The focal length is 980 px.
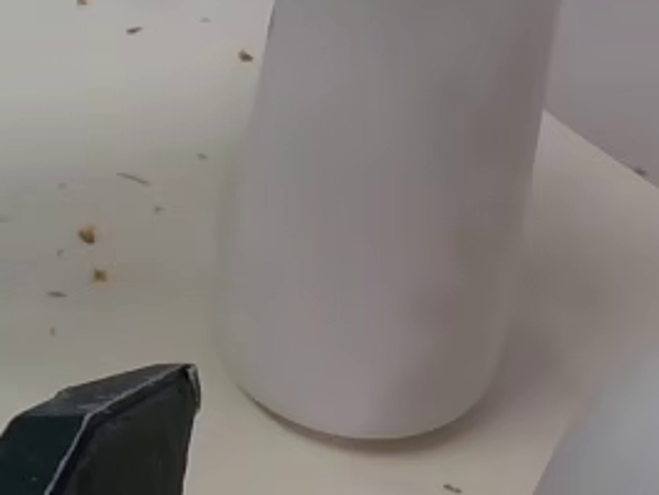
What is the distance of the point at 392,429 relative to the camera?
255 millimetres

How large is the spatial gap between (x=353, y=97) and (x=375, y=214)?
2.8 cm

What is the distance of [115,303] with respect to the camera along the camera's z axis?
295 mm

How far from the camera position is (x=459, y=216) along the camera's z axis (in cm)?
22.8

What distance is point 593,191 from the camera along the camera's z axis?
38.8 cm

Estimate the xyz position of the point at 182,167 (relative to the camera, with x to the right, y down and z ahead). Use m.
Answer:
(-0.052, -0.029, 0.362)

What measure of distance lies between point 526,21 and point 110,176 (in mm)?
186

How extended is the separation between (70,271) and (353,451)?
0.107 meters

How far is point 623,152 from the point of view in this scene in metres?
0.422

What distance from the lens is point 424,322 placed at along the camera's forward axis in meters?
0.242

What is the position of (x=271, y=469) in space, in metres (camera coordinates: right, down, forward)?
(-0.014, 0.056, 0.248)

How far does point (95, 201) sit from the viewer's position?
0.336 metres

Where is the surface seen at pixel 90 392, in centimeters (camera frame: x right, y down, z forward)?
(-2.1, 1.3, 8.8)

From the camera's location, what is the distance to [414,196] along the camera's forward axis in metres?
0.222

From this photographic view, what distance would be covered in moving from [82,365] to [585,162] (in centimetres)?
23.2

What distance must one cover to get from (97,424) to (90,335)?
0.210 m

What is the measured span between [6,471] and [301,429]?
0.192 meters

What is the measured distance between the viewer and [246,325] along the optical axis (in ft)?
0.856
